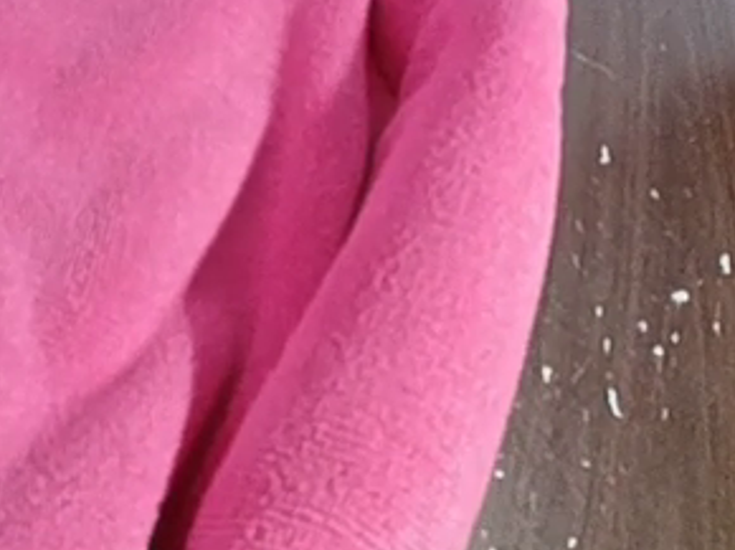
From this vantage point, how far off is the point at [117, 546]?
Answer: Maybe 8.2 centimetres.
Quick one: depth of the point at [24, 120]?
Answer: Approximately 10.3 centimetres.
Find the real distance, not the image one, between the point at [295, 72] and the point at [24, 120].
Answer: I get 4.6 centimetres.
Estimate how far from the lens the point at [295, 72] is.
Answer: Somewhere near 13.3 centimetres.
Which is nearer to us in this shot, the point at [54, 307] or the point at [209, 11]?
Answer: That's the point at [54, 307].
